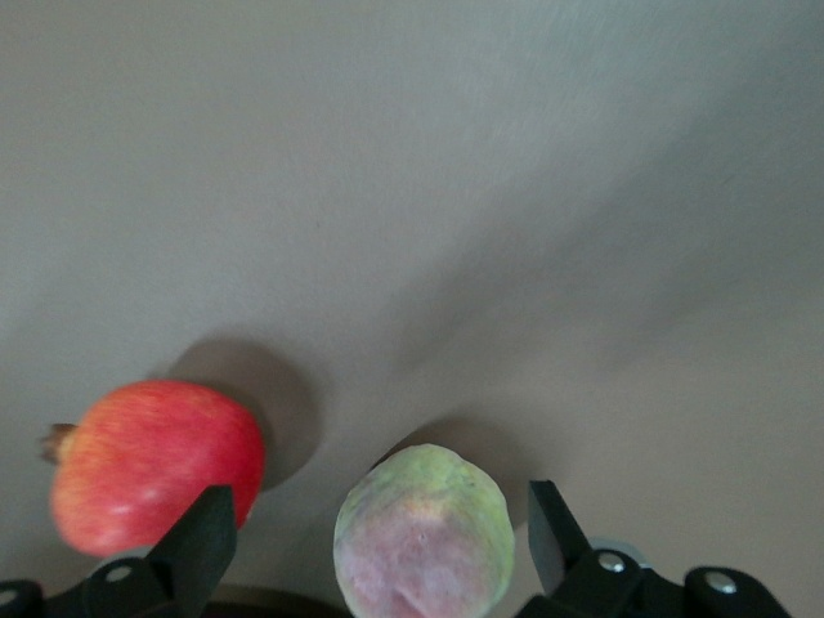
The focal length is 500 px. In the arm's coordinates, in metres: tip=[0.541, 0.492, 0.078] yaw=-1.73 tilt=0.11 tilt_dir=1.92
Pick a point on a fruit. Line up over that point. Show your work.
Fruit: at (425, 540)
Where the gripper would land: (405, 411)
Error right in the image ≈ 0.014 m
Error up in the image ≈ -0.022 m
Image right, in the arm's axes = (cos(yaw), sin(yaw)) = (cos(-1.73), sin(-1.73)) = (-0.159, -0.987)
Image up, in the arm's axes = (-sin(yaw), cos(yaw)) = (0.987, -0.159)
Move = error right · image right + error up · image up = 0.014 · (-0.159, -0.987) + (-0.022) · (0.987, -0.159) = (-0.024, -0.010) m
New position = tip + move = (0.541, 0.492) + (-0.024, -0.010) = (0.517, 0.482) m
Distance to move = √((-0.024)² + (-0.010)²) = 0.026 m
Already lined up (within 0.02 m)? 0.026 ≥ 0.02, so no
